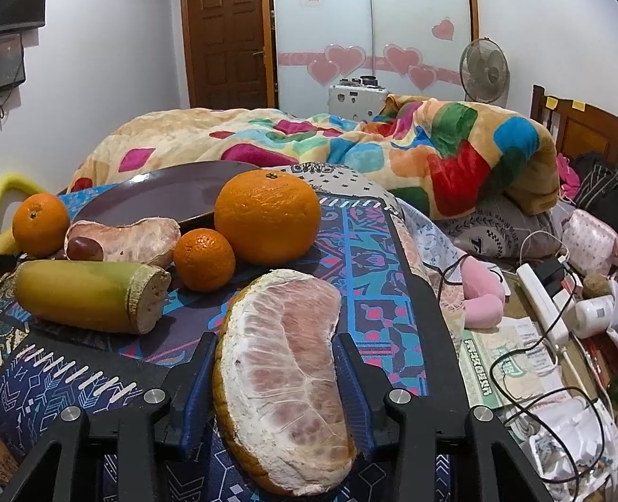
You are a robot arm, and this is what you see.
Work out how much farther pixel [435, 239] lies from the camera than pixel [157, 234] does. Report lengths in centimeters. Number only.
26.6
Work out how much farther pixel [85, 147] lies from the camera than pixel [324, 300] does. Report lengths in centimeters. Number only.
112.5
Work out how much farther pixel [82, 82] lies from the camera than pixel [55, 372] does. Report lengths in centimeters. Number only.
101.6
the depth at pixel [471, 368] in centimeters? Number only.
30.1
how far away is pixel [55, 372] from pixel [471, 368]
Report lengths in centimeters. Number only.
40.0
